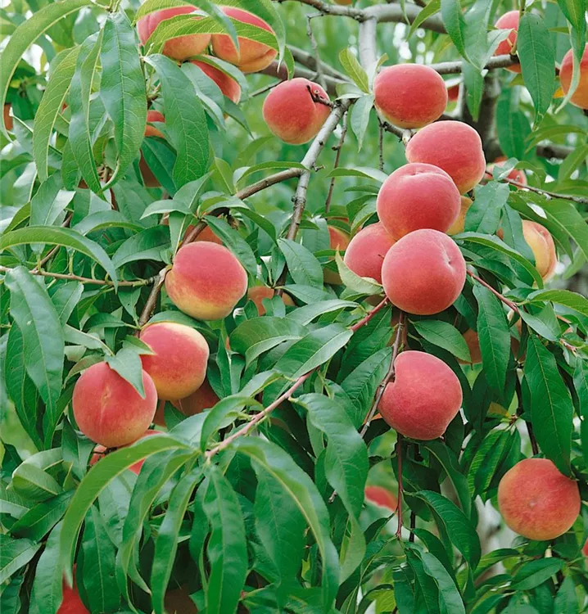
1. Determine whether the green leaf at (123, 88) is narrower than 20 mm.
no
2. Planning a pinch grasp on the ripe peach at (421, 396): how wide is it, in mm?
67 mm
3. Need the green leaf at (123, 88)'s length. (in mm)
127 mm
